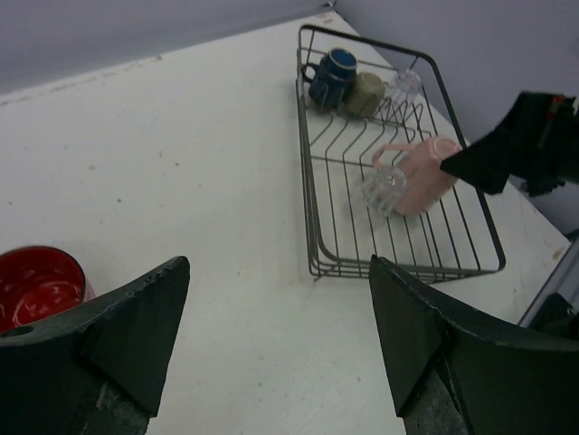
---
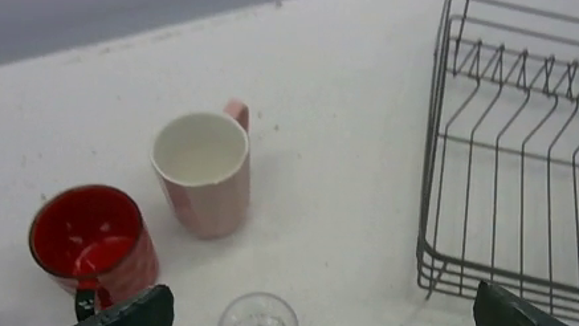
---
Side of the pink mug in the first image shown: right.
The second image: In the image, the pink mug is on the left.
